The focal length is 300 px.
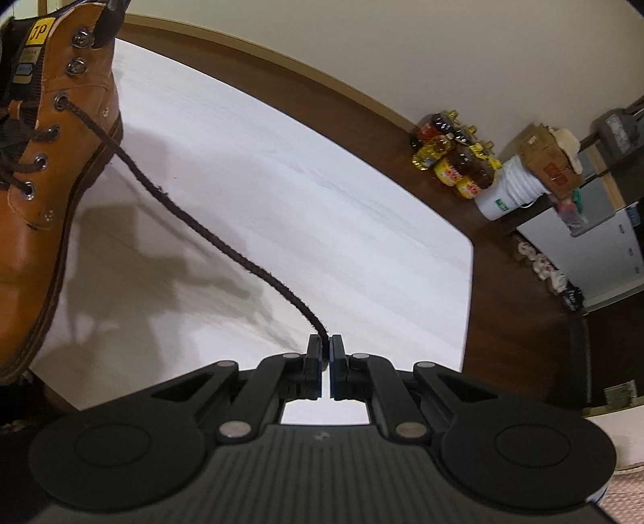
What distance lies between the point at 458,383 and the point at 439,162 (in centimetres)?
168.1

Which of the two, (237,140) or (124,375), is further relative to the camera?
(237,140)

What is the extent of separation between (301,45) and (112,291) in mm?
1697

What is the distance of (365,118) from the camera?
1509 mm

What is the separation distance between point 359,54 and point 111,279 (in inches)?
65.23

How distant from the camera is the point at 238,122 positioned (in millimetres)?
276

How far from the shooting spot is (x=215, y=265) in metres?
0.208

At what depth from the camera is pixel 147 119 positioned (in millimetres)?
225

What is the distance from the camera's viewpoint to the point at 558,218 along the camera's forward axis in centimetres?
147.4

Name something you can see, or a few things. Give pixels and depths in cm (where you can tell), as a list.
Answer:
- white bucket (507,190): 149.7 cm
- boot (24,242)
- cardboard box (548,157): 122.3 cm

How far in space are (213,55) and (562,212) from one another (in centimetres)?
223.8

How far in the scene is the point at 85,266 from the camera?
163 mm

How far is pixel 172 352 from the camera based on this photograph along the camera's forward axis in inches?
6.83

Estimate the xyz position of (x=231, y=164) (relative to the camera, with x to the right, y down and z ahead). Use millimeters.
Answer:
(-83, -101, 248)

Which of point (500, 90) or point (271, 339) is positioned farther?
point (500, 90)

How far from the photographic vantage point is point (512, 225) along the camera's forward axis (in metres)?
1.671

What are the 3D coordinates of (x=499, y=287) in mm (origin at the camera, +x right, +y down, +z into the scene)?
(972, 53, 1475)

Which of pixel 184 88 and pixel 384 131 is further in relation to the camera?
pixel 384 131
